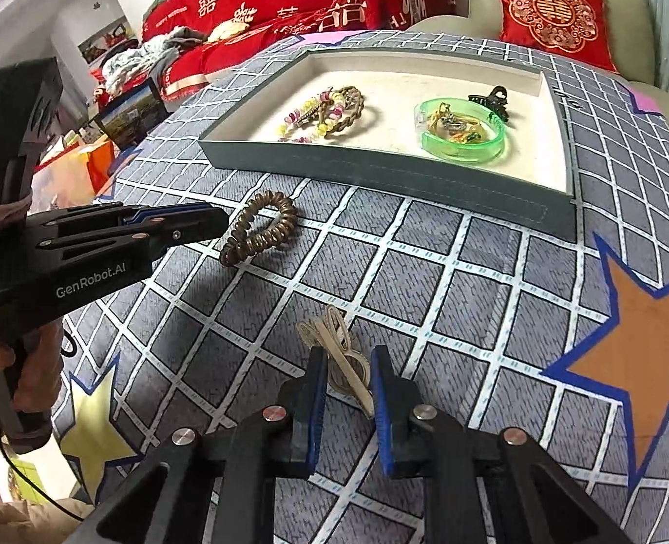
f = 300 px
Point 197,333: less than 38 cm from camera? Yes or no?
Yes.
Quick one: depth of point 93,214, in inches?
~5.3 in.
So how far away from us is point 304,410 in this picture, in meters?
~0.076 m.
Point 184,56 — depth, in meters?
~1.218 m.
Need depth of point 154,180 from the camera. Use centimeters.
~28.8 cm.
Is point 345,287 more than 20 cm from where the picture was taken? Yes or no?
No.
